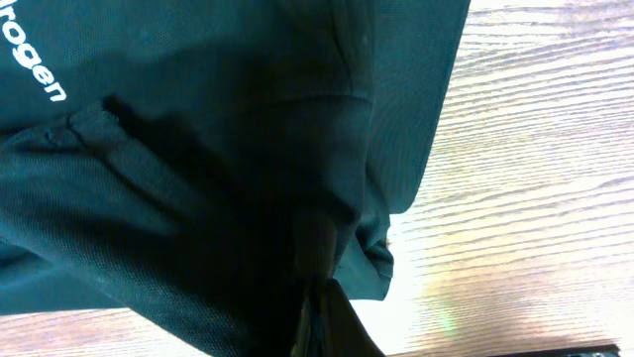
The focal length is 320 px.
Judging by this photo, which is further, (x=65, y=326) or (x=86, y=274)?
(x=65, y=326)

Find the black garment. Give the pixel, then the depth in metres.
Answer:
(198,149), 0.172 metres

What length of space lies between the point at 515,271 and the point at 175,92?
27.6cm

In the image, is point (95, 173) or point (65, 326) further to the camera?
point (65, 326)

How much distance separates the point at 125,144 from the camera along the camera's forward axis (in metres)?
0.159

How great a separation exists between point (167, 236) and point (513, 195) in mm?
214

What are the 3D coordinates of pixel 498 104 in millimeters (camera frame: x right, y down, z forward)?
(106, -41, 182)

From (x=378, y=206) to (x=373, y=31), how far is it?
101mm

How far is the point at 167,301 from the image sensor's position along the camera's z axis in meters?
0.132

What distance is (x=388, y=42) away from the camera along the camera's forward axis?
15.6cm

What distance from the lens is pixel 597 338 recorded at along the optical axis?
1.010 ft

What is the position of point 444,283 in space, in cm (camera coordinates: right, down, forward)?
(10.5, 8.6, 25.9)

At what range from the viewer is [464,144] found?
19.5cm

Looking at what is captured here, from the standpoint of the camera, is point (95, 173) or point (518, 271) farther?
point (518, 271)

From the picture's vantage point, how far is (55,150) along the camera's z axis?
15.7cm

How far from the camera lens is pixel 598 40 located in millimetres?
166

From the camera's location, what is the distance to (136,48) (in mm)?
154

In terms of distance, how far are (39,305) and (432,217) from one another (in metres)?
0.295
